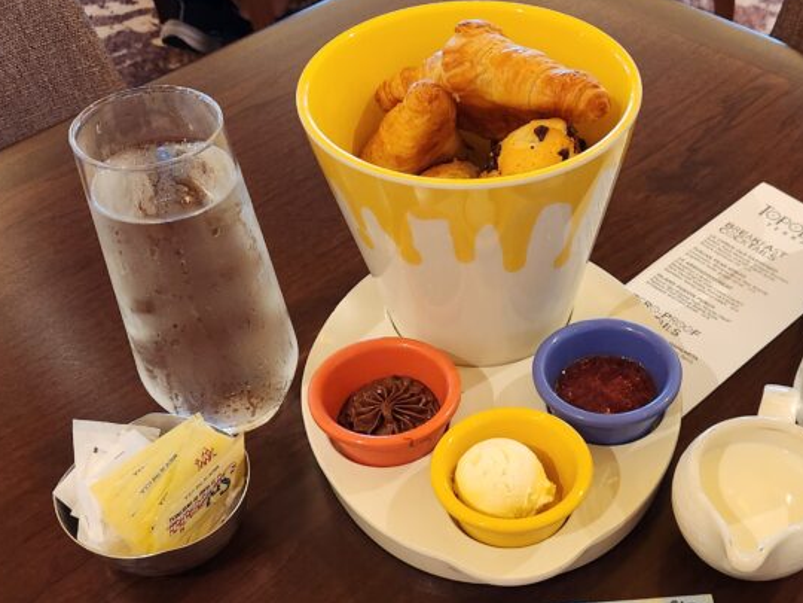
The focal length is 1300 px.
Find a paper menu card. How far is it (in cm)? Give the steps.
Location: (735, 286)
Edge pixels: (681, 404), (802, 203)
Apparent size = sqrt((802 - 681)^2 + (404 - 203)^2) = 235 px
Real size: about 12.2 cm
Depth = focal length * real size / apparent size = 1300 * 12.2 / 235 = 67.5 cm
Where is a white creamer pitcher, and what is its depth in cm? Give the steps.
Location: (759, 493)
Edge pixels: (733, 575), (791, 392)
Apparent size = sqrt((791 - 733)^2 + (575 - 392)^2) = 192 px
Real size: about 8.2 cm
Depth = focal length * real size / apparent size = 1300 * 8.2 / 192 = 55.5 cm
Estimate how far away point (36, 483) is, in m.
0.584
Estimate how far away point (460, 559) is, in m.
0.543
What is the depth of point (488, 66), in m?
0.563
